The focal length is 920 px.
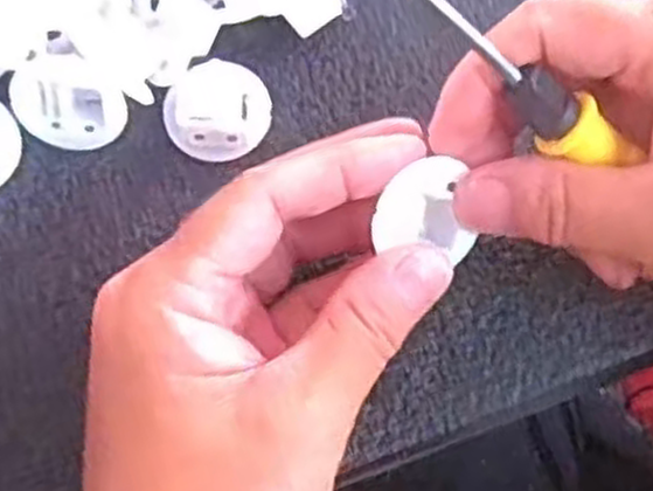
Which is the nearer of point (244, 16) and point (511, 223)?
point (511, 223)

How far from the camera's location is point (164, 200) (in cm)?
29.5

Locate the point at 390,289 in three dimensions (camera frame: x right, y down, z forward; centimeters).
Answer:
(1.6, 1.1, 22.9)

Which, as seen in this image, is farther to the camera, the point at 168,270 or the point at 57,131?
the point at 57,131

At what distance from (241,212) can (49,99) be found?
0.306 feet

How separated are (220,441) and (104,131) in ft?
0.379

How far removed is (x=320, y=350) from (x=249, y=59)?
0.381ft

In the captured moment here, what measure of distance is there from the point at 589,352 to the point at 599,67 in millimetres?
97

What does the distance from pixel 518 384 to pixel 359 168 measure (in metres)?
0.091

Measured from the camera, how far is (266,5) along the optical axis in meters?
0.294

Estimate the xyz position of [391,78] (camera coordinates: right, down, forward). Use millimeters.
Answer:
(22, -55, 301)

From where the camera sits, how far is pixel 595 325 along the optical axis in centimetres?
27.7

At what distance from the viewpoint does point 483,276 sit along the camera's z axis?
28.1 cm

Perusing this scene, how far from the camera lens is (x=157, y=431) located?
0.215 metres

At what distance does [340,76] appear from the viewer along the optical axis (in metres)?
0.301

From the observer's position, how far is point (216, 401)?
0.216 m

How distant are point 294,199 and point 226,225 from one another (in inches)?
0.71

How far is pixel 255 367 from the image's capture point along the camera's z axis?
8.75 inches

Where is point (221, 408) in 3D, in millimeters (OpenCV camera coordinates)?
(-23, 37, 215)

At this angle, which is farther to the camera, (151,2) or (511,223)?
(151,2)

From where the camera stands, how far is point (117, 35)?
28.5cm
